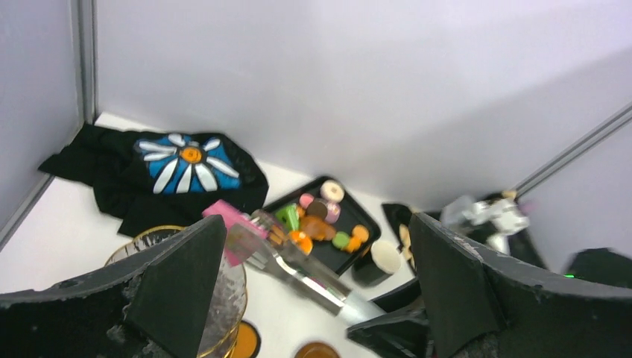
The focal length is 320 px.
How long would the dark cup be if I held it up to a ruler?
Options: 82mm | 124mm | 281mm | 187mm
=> 124mm
